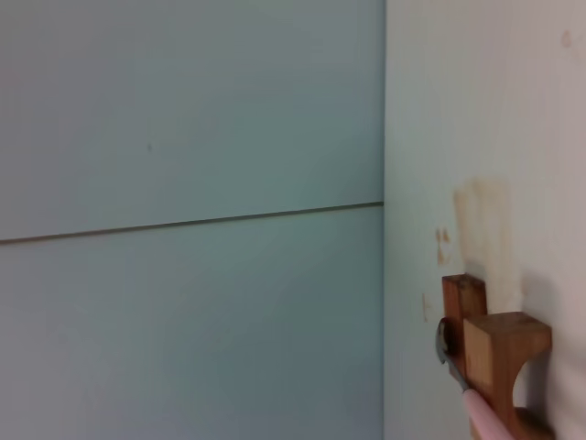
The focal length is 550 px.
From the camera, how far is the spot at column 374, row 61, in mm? 581
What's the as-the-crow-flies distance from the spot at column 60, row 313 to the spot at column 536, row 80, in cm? 50.2
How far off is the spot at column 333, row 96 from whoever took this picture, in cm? 58.3
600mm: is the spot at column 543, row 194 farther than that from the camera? no
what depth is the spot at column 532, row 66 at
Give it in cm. 26.9
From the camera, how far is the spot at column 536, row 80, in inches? 10.5
